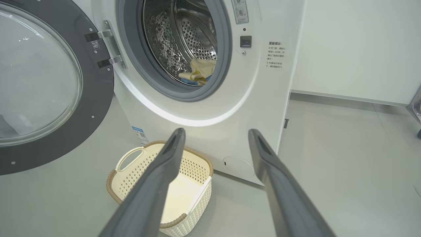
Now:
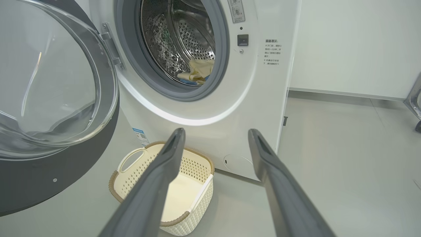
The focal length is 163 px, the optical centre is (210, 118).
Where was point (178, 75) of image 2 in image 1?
[179, 74]
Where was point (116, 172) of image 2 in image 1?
[114, 171]
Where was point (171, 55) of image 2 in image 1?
[173, 54]
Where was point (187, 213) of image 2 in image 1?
[184, 215]
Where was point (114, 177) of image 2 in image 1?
[112, 176]
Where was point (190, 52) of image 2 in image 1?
[192, 51]
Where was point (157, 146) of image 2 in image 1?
[156, 145]
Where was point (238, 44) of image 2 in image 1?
[241, 46]
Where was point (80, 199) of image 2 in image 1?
[78, 197]
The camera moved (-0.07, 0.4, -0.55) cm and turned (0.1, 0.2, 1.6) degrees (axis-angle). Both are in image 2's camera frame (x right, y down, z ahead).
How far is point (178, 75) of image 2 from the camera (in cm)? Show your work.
In image 1: (179, 74)
Lens distortion: small
Without the rotation = (179, 74) rotated by (-0.1, -0.2, -1.6) degrees = (177, 75)
Parallax in x = 177 - 178 = -1 px, too small to triangulate
Estimated depth ≈ 53.1 cm
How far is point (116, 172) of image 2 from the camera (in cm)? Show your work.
In image 1: (114, 171)
Lens distortion: small
Without the rotation = (114, 171) rotated by (-0.1, -0.2, -1.6) degrees = (115, 174)
Parallax in y = 174 - 172 = 2 px, too small to triangulate
Estimated depth ≈ 45.0 cm
